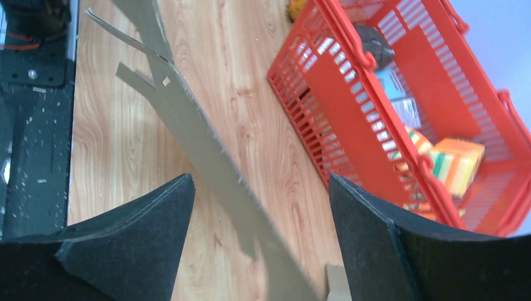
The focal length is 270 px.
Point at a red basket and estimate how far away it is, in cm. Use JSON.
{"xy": [336, 103], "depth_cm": 42.5}
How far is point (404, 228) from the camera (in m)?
0.073
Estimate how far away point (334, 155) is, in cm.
48.5
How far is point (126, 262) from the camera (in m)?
0.076
